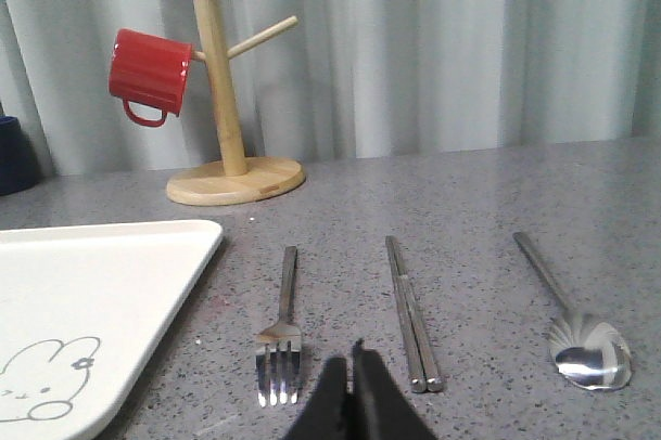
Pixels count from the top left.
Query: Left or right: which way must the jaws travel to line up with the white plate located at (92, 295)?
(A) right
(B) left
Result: B
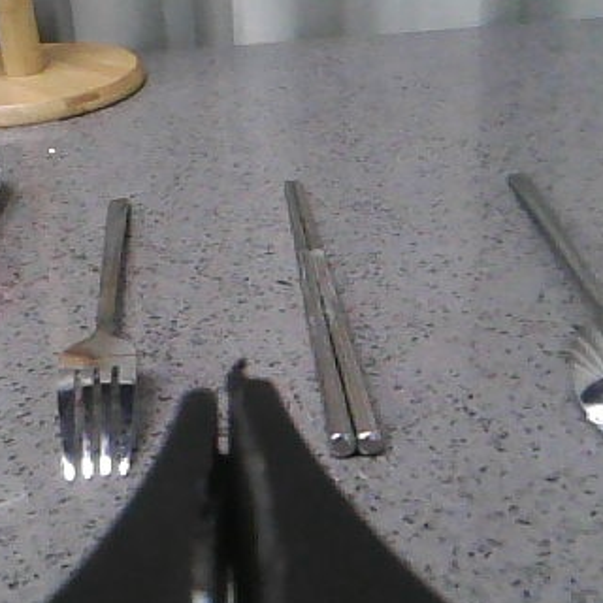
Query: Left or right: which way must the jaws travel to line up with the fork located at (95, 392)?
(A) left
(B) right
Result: A
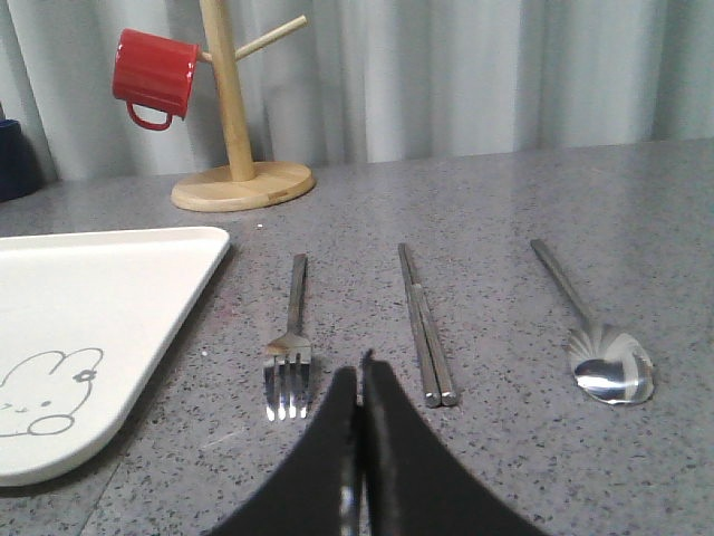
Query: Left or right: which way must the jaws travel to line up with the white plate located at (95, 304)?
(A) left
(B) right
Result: A
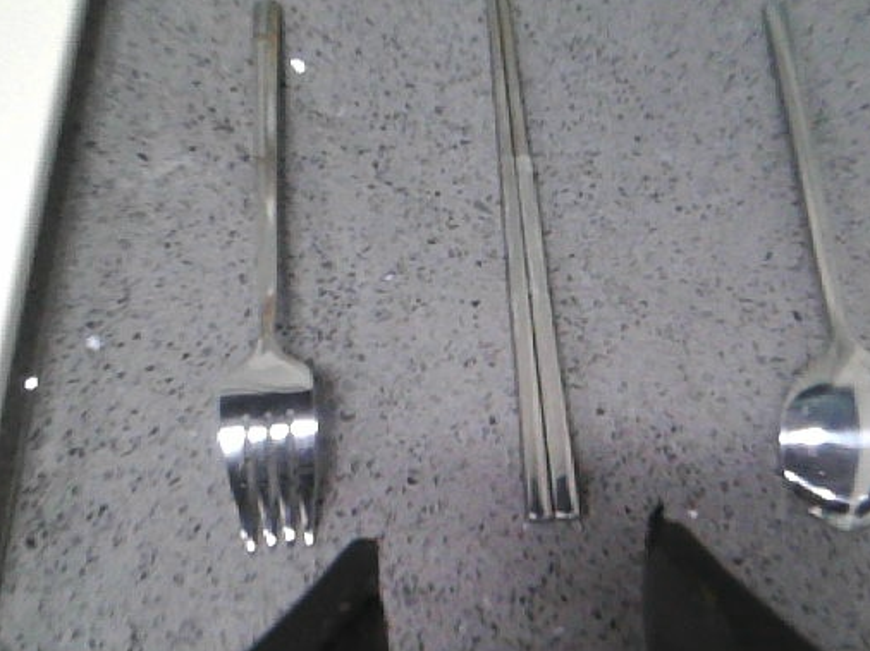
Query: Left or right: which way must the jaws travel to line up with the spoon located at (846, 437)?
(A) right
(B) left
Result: A
